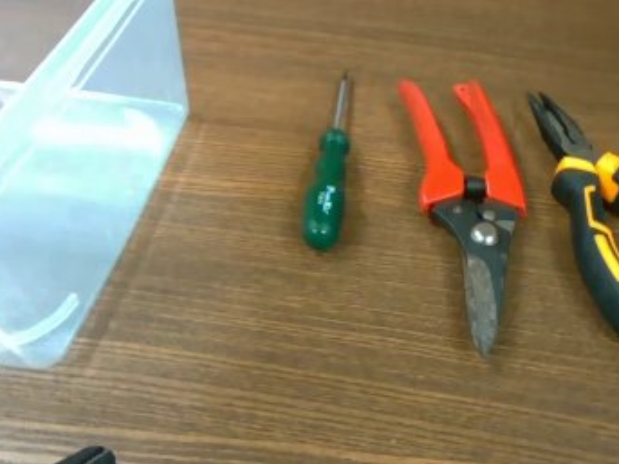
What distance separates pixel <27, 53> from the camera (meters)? 0.368 m
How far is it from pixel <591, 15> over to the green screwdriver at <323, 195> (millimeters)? 275 mm
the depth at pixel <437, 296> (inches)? 9.8 in
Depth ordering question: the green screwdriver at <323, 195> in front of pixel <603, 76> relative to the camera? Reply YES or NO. YES
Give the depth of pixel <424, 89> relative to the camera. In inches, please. 13.6 in
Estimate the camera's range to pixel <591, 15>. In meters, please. 0.401 m
